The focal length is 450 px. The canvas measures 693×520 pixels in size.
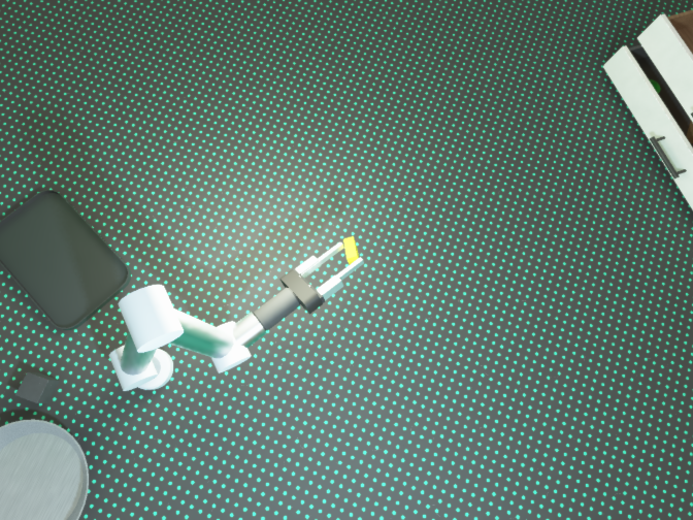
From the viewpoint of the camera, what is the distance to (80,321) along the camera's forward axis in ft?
2.90

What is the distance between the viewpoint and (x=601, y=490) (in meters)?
0.95

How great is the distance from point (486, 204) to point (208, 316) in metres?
0.70

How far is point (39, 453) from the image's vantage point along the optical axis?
2.683 ft

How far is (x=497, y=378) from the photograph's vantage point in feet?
3.24

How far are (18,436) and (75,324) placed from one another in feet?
0.76

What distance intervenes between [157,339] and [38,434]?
0.51 meters

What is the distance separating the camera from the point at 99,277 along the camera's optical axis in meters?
0.93

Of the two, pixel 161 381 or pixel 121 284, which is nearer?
pixel 161 381

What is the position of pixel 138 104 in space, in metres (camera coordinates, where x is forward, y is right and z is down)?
(1.058, -0.509, -0.379)

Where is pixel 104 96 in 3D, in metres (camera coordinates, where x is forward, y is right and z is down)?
(1.052, -0.592, -0.400)

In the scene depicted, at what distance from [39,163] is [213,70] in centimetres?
47.1

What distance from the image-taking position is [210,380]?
2.966 ft

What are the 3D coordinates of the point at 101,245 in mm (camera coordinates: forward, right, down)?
(947, -540, -33)

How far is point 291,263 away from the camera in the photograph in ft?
3.27

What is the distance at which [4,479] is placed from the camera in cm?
79.7

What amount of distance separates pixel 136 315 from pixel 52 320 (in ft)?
1.60

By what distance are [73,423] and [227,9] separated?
3.489ft

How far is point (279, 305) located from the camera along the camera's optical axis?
78.0 cm
